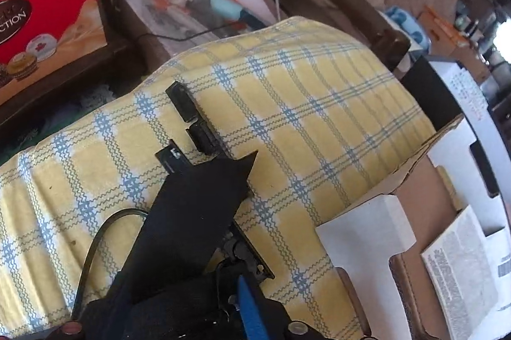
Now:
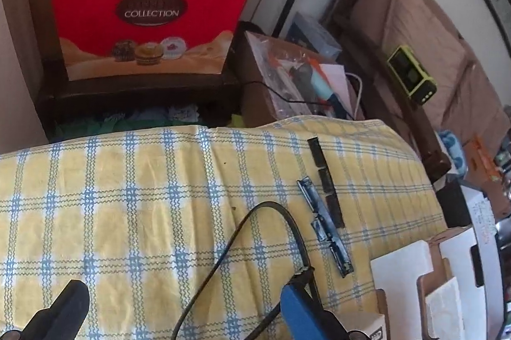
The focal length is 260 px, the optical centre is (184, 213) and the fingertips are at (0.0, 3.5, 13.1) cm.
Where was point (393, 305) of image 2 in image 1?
[363, 292]
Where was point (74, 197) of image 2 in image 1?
out of view
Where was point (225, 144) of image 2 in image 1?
[47, 162]
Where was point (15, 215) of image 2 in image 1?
out of view
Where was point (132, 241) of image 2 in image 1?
out of view
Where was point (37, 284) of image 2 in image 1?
out of view
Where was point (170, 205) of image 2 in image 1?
[10, 269]
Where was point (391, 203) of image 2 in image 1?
[335, 120]
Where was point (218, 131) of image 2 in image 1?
[37, 149]
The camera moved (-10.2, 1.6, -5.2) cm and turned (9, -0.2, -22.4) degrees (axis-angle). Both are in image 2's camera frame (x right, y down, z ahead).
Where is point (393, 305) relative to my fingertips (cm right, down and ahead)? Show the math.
In image 1: (363, 292)
Lens distortion: too large to triangulate
Estimated depth ≈ 15.1 cm
Right of the camera ≈ 17.2 cm
Down from the camera ≈ 7.6 cm
Offset = (right, down, depth) - fingertips = (17.2, 7.6, 15.1) - (0.0, 3.5, 13.1) = (17.2, 4.1, 2.0) cm
Between the fingers? no
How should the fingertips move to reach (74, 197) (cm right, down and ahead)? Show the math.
In image 1: out of view, so can't triangulate
Estimated depth ≈ 16.8 cm
Right of the camera ≈ -7.6 cm
Down from the camera ≈ -1.1 cm
Offset = (right, down, depth) - fingertips = (-7.6, -1.1, 16.8) - (0.0, 3.5, 13.1) = (-7.6, -4.6, 3.7) cm
Between the fingers? no
